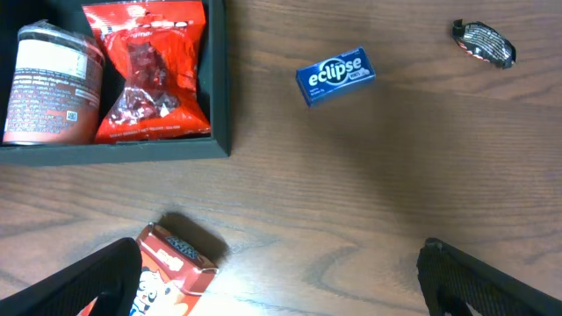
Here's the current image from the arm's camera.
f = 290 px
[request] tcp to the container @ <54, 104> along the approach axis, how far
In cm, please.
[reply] ~15.9 cm
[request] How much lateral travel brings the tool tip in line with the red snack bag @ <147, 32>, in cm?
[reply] left: 12.9 cm
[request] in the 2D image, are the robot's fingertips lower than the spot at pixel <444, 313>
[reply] no
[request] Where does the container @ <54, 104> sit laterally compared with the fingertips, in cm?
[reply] left: 18.8 cm
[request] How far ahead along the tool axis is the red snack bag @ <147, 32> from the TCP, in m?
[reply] ~0.228 m
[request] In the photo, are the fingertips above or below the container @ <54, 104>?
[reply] below
